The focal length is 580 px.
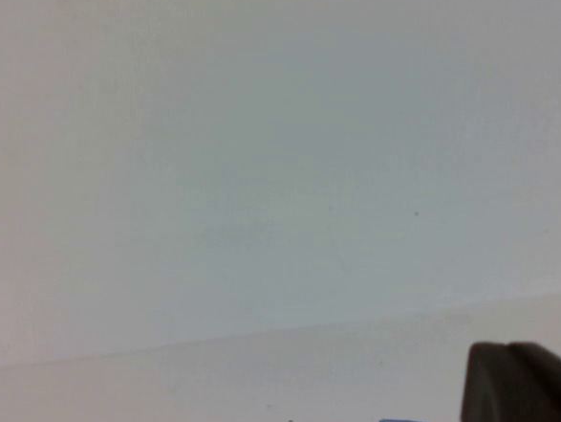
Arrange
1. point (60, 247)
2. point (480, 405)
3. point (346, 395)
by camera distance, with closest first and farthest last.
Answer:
point (480, 405) → point (346, 395) → point (60, 247)

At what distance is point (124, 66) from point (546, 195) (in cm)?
41.5

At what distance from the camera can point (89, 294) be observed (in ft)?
1.868

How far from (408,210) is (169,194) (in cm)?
23.2

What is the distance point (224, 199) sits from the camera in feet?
1.793

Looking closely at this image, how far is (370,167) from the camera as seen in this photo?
1.800 feet

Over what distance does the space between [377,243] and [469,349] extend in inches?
5.13

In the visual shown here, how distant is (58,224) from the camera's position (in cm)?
54.2

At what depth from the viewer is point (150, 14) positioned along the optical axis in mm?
469

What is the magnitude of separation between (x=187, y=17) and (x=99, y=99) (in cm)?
10.3

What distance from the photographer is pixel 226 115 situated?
514 millimetres

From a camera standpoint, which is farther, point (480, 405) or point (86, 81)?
point (86, 81)

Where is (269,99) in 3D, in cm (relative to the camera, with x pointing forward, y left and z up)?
(51.1, 0.9, 9.8)

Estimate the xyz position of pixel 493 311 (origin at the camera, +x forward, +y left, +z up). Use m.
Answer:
(0.582, -0.213, -0.101)

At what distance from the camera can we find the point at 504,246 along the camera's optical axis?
590 millimetres

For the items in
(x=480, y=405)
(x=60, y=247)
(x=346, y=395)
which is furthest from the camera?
(x=60, y=247)

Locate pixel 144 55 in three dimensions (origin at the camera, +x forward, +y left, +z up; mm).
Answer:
(481, 112, 129)

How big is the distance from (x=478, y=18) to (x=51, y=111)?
14.58 inches

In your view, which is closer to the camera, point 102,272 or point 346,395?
point 346,395

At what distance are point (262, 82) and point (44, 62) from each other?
17.9cm

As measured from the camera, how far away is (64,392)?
521 millimetres

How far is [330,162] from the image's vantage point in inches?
21.36

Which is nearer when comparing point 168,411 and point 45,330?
point 168,411
